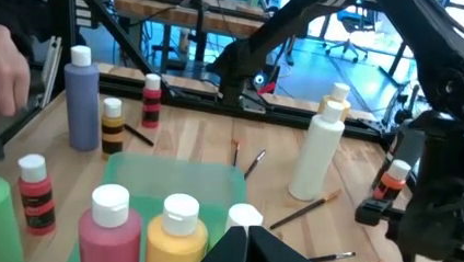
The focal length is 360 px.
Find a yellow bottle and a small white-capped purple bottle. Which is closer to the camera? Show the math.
Yellow bottle: at (339, 92), depth ~ 59.6 cm
Small white-capped purple bottle: at (80, 70), depth ~ 52.2 cm
Compare the depths: 52.2 < 59.6
Closer: small white-capped purple bottle
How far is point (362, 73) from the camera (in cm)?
435.0
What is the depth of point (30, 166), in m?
0.381
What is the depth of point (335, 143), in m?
0.533
